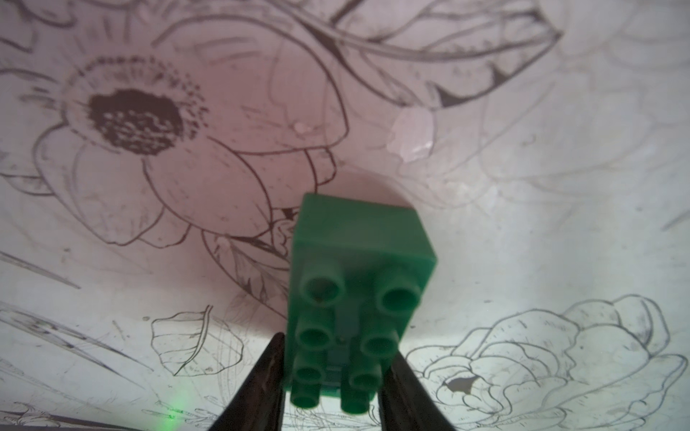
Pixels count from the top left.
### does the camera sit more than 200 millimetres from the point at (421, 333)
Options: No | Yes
No

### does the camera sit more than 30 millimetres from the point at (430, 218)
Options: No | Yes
Yes

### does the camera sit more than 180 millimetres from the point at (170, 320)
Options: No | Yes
No

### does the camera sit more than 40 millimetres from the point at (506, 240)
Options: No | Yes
Yes

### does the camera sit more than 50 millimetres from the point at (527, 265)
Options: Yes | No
Yes

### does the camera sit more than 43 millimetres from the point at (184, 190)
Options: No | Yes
Yes

